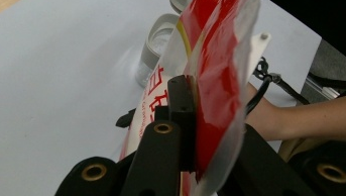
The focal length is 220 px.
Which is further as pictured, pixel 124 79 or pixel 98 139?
pixel 124 79

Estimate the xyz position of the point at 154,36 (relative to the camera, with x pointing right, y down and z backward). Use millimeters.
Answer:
(-25, -84, -297)

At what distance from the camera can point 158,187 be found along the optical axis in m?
0.052

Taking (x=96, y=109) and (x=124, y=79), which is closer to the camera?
(x=96, y=109)

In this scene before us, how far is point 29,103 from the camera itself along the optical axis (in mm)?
298

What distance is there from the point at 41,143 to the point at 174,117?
0.894 feet

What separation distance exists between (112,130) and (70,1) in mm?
243

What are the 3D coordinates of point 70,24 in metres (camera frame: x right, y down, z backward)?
(-0.173, -0.123, -0.357)

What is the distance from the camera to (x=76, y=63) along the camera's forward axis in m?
0.337

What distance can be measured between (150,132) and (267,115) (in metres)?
0.262

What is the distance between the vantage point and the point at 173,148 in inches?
2.58

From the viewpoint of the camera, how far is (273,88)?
16.81 inches

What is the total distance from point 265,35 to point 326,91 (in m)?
1.433

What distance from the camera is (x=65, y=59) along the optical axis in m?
0.334

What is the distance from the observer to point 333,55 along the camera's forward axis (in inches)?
55.89

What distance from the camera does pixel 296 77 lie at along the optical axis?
453 mm

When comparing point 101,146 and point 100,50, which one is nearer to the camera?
point 101,146

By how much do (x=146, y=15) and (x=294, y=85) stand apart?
32.0 cm

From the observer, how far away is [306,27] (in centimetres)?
51.3

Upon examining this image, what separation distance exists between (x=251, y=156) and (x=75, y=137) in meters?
0.288

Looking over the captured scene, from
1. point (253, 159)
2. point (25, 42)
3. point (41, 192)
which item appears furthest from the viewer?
point (25, 42)

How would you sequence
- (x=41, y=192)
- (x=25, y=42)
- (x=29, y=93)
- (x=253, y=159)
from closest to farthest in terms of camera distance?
(x=253, y=159) < (x=41, y=192) < (x=29, y=93) < (x=25, y=42)

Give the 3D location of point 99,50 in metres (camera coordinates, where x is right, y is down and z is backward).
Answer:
(-0.122, -0.078, -0.356)
